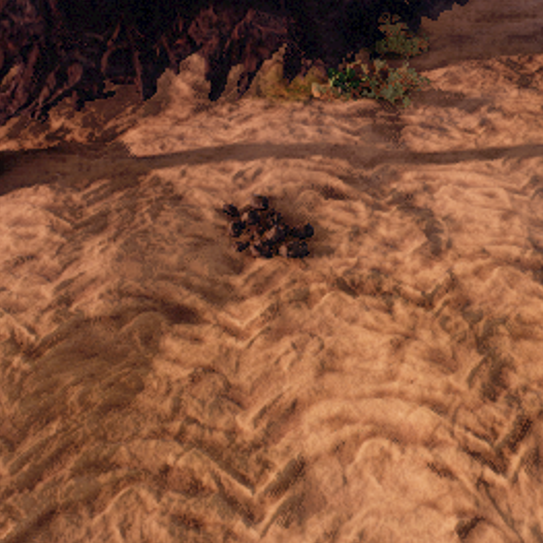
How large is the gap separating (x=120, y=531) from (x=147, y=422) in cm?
70

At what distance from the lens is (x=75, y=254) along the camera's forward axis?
18.8 ft

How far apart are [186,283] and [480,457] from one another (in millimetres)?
2594

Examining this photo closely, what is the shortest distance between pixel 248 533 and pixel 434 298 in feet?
7.22

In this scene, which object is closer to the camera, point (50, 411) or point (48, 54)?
point (50, 411)

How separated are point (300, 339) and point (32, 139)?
4.43 metres

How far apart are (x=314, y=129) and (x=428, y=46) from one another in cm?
346

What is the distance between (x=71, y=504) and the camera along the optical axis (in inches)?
164

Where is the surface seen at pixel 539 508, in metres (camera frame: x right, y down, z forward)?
(1.47, 1.25, 3.71)

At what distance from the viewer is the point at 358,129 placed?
23.9ft

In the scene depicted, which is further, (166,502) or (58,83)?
(58,83)

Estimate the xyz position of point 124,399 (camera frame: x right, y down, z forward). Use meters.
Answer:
(-0.92, 0.78, 4.72)

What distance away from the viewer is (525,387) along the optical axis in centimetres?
434

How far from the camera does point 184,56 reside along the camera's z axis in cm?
831

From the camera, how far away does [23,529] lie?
160 inches

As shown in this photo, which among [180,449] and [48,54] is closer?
[180,449]

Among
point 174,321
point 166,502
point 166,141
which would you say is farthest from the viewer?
point 166,141

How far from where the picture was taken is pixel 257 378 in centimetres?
471

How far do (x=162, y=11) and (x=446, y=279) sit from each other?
5.51 meters

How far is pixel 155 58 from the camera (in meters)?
8.28

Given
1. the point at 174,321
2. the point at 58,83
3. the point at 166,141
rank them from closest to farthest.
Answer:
the point at 174,321
the point at 166,141
the point at 58,83

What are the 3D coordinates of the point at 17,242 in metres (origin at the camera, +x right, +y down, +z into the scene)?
(-2.11, -0.30, 5.96)

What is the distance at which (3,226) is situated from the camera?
621 centimetres
